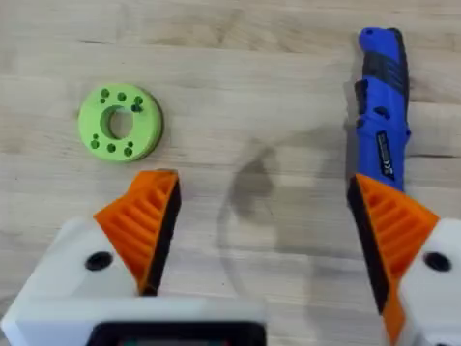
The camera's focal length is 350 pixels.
**Measure the width of the green disc at (112, 98) from the image. Give it in m.**
0.091 m

**At what distance from the camera does the green disc at (112, 98) appear (m)?**
0.386 m

